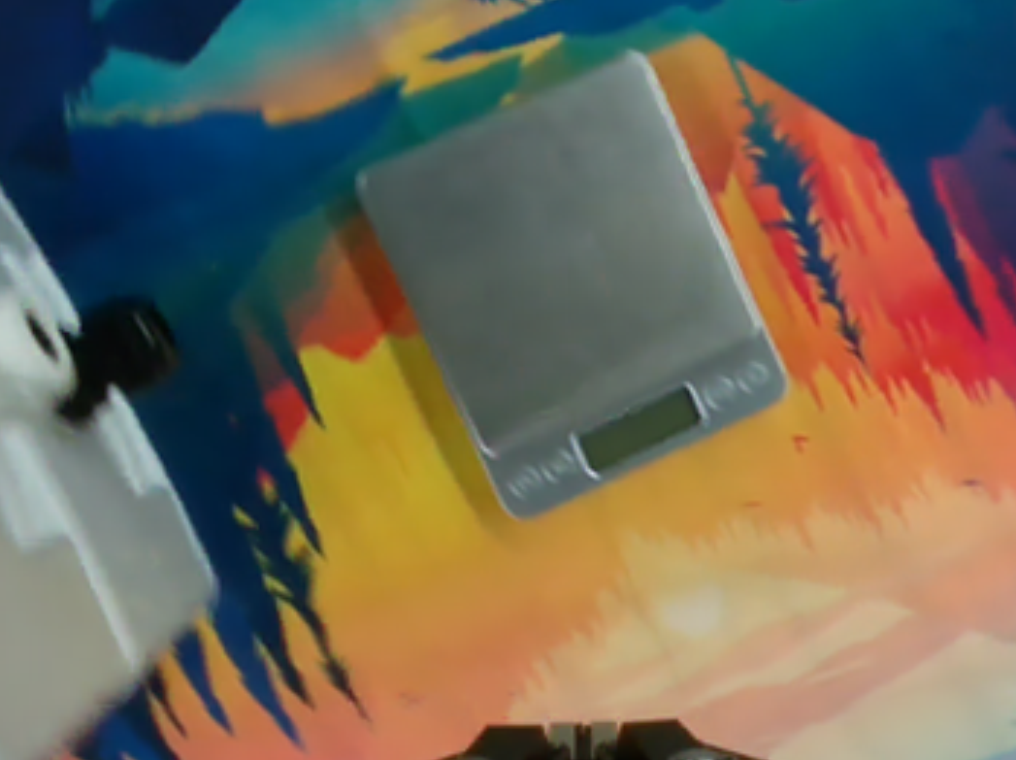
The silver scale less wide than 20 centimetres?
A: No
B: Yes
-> B: Yes
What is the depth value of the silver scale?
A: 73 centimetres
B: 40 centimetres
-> B: 40 centimetres
